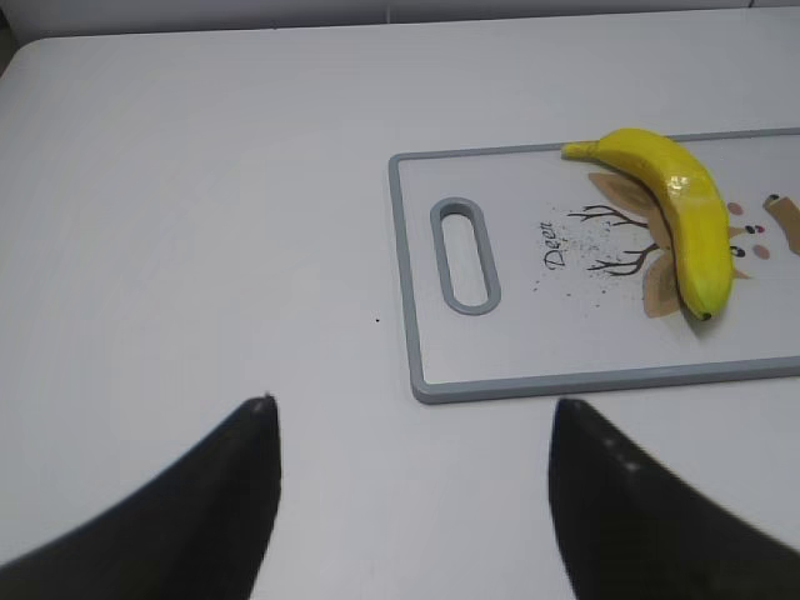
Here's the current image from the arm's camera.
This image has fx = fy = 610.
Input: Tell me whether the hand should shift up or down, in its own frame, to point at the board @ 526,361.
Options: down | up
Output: down
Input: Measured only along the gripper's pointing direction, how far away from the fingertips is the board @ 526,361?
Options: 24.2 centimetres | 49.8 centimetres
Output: 24.2 centimetres
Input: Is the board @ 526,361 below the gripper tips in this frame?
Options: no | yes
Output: no
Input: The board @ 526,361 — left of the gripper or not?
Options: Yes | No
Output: No
